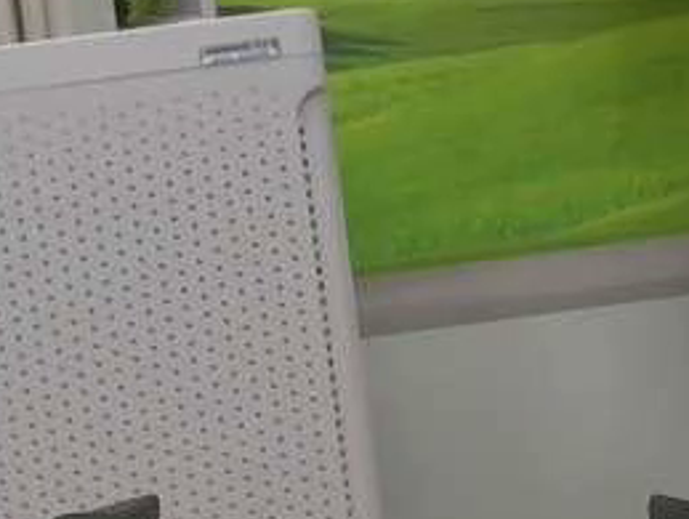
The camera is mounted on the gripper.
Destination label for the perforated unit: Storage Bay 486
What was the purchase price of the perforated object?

The photo cannot show its price.

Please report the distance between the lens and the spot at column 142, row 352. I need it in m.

0.93 m

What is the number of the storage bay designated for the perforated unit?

Storage Bay 486.

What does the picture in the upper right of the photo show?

A green, grassy landscape.

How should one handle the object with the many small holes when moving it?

Grip its solid edges securely and move it slowly.

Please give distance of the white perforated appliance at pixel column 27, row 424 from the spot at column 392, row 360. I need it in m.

0.63 m

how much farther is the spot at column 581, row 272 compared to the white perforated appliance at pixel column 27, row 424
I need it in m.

0.52 m

